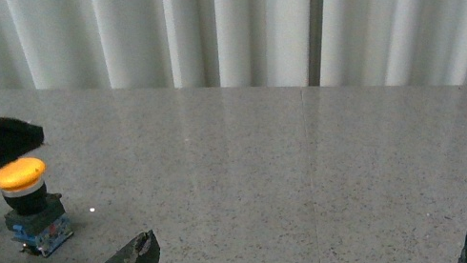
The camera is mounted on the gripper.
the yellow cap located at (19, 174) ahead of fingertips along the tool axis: 162 mm
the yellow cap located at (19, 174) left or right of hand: left
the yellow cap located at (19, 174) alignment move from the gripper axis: 197 mm to the left, 85 mm down
